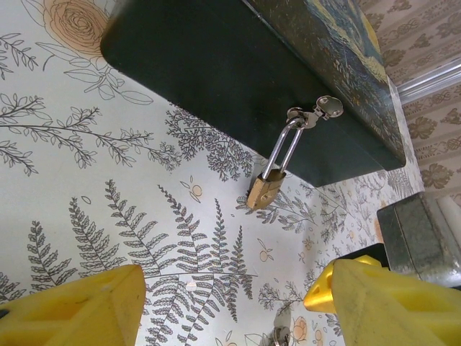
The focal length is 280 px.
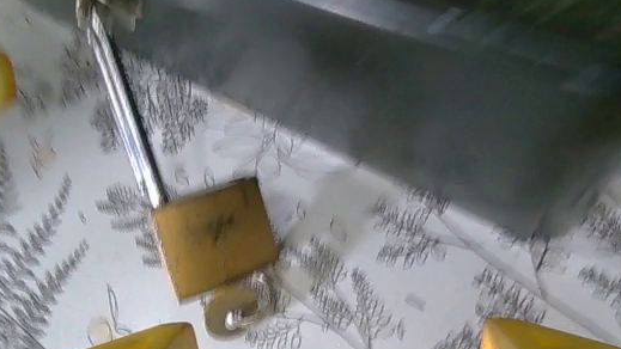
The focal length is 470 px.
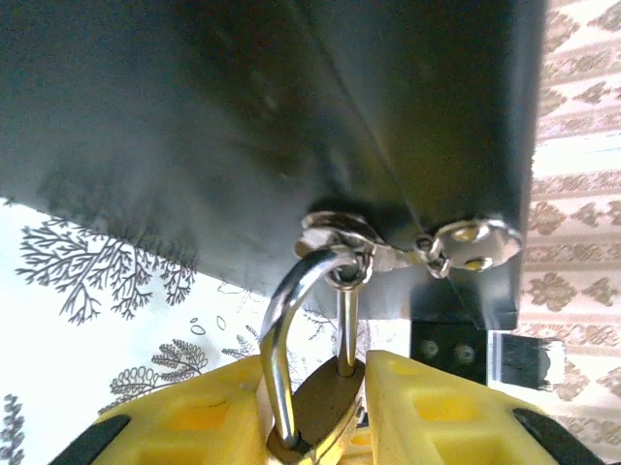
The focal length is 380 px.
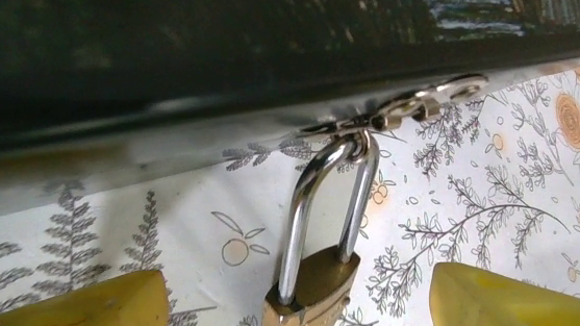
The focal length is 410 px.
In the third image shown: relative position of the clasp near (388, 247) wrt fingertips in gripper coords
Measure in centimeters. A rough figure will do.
right by 1 / up by 3 / forward by 0
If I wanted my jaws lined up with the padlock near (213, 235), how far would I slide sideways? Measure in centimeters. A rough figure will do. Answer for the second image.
left by 3
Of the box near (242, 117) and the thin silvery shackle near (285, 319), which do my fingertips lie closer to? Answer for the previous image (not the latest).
thin silvery shackle
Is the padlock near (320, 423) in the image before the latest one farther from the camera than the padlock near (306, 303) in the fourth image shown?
No.
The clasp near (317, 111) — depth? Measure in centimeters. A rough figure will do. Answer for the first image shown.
18
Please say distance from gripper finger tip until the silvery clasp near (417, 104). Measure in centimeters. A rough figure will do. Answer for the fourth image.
5
